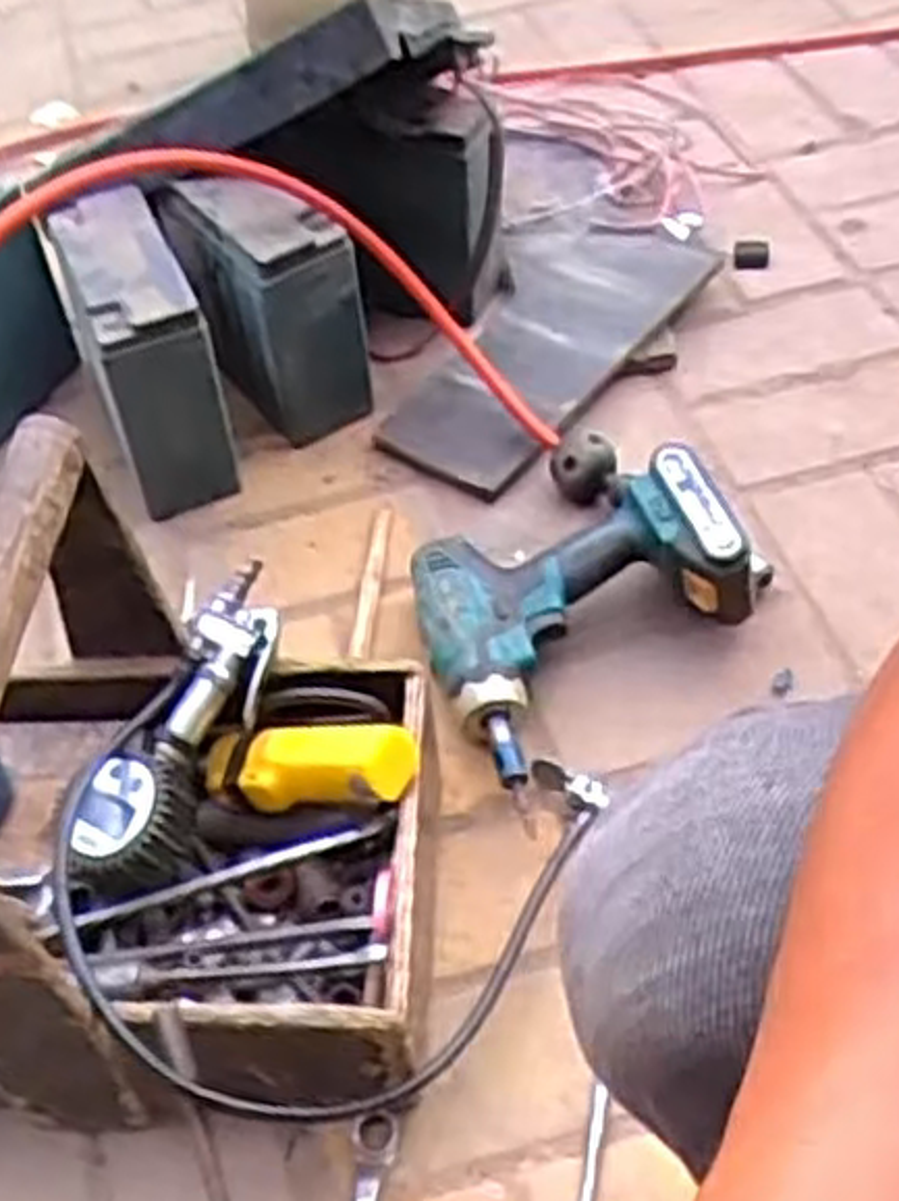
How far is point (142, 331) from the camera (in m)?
0.958
